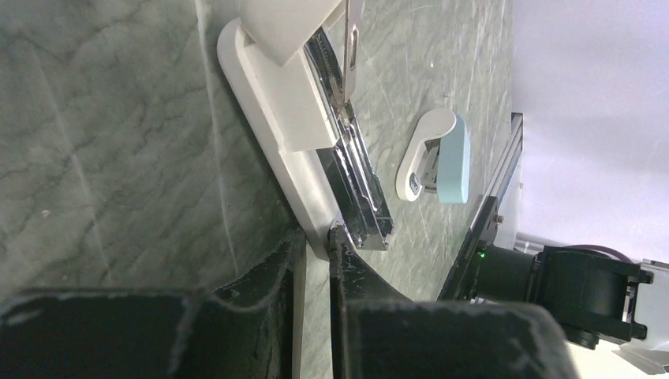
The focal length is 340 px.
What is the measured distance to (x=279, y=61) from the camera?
0.102 m

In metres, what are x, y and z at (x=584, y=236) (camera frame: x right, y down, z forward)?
(0.469, 0.084, 0.629)

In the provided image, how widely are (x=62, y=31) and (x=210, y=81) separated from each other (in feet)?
0.127

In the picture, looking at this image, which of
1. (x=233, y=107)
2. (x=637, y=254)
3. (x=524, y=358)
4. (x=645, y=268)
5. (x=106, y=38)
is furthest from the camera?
(x=637, y=254)

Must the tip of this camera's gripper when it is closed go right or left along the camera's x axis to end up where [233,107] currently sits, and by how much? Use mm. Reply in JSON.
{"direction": "left", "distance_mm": 29}

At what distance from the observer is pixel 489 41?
349mm

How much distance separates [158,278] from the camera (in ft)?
0.344

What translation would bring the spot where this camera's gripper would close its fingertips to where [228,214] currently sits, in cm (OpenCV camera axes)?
(-3.2, -0.9, -2.7)

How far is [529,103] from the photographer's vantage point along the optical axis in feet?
1.743

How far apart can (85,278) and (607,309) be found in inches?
14.92

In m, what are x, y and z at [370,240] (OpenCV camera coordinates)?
(0.016, 0.021, 0.149)

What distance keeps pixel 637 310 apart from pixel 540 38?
36.0cm

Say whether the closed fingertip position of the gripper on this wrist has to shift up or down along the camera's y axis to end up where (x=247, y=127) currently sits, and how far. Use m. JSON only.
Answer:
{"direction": "up", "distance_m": 0.041}

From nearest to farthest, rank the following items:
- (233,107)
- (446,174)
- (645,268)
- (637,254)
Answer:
(233,107)
(446,174)
(645,268)
(637,254)

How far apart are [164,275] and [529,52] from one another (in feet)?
1.814

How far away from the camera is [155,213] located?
10.1 centimetres

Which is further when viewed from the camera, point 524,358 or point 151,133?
point 151,133

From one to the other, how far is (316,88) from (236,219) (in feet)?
0.182

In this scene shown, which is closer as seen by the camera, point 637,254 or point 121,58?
point 121,58

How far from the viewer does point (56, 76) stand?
7.8cm

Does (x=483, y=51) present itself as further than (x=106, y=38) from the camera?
Yes

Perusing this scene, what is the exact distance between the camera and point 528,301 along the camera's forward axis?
0.341m

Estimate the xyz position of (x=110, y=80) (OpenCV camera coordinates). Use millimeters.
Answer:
(-58, -28, 87)

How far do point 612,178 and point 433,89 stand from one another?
0.466m

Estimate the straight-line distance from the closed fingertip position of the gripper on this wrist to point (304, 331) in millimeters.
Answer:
56

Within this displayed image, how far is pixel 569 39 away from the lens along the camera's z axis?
17.70 inches

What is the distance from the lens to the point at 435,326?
32 mm
